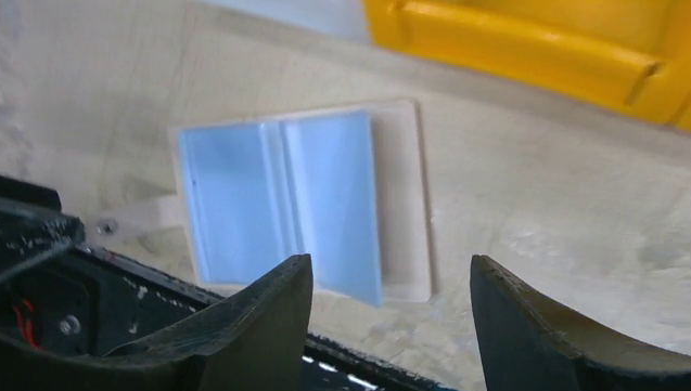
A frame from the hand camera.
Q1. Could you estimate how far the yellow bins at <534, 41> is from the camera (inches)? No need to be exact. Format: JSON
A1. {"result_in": 6}

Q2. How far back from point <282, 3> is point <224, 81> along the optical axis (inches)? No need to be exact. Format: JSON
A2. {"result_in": 3}

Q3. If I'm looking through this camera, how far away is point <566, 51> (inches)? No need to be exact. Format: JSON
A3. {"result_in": 6}

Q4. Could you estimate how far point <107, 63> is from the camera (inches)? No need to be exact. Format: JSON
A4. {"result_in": 12}

